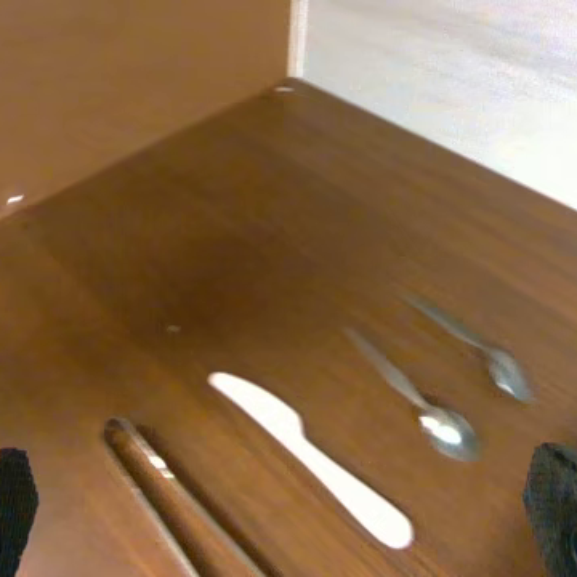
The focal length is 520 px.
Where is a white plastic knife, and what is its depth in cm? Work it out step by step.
Pixel: (385, 521)
Endpoints: (227, 374), (410, 544)
Span in the image = √((410 − 227)² + (544 − 374)²) = 250 px
True span ≈ 17.3 cm
Depth = focal length × true span / span in the image = 520 × 17.3 / 250 = 36.0 cm
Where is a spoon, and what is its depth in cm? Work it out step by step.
Pixel: (449, 431)
Endpoints: (345, 329), (475, 459)
Span in the image = √((475 − 345)² + (459 − 329)²) = 184 px
True span ≈ 13.8 cm
Depth = focal length × true span / span in the image = 520 × 13.8 / 184 = 39.0 cm
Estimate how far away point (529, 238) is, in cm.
50.9
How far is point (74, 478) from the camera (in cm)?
35.0
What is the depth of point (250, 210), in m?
0.533
